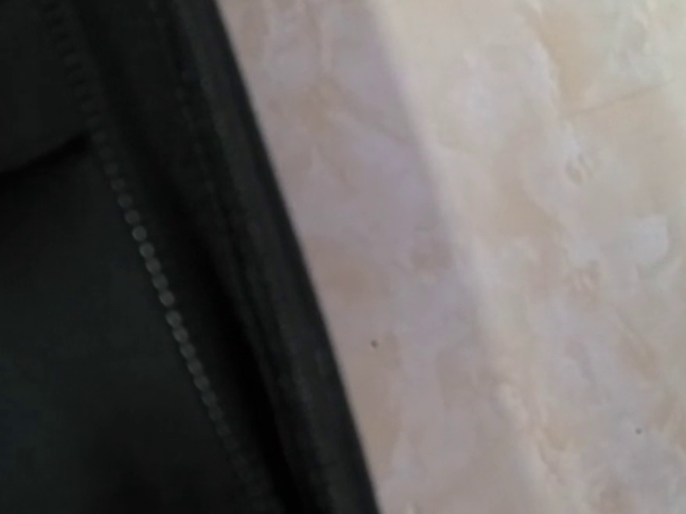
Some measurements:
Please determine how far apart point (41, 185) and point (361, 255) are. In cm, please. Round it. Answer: 7 cm.
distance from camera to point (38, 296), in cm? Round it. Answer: 14 cm.
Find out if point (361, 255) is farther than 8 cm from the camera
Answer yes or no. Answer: Yes.
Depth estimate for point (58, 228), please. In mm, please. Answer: 140 mm.
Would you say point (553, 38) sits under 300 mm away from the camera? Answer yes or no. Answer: Yes.
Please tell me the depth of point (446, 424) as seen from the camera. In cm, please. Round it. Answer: 19 cm.
